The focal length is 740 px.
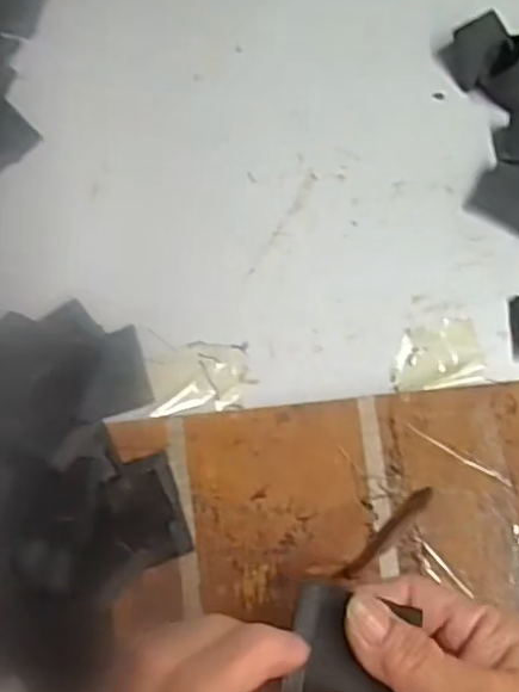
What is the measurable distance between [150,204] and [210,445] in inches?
6.10

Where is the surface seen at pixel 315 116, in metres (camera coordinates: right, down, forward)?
(0.035, -0.142, 0.464)

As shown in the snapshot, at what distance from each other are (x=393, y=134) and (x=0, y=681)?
0.376 meters

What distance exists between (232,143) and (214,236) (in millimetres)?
63

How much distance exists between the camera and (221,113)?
0.464m

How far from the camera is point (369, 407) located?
1.272ft

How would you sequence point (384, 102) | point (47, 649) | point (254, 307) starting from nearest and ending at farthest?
point (47, 649), point (254, 307), point (384, 102)

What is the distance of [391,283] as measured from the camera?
425mm

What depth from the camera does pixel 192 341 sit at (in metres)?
0.415

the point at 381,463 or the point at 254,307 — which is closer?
the point at 381,463

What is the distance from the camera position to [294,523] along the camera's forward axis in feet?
1.209

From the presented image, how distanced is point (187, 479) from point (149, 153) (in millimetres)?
204

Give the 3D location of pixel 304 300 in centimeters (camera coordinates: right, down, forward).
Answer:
(2.6, -2.6, 42.2)

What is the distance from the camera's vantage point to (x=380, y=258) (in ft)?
1.411

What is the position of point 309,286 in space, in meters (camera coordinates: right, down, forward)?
(0.029, -0.034, 0.425)

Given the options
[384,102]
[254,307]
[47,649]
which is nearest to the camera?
[47,649]

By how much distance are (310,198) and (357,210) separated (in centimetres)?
2.9

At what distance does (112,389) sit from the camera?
0.394m

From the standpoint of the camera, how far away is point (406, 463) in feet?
1.237

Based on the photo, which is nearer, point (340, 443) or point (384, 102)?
point (340, 443)

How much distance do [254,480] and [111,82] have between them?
0.867 feet

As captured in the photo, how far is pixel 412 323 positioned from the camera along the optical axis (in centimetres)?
41.6

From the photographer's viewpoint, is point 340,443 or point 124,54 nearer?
point 340,443
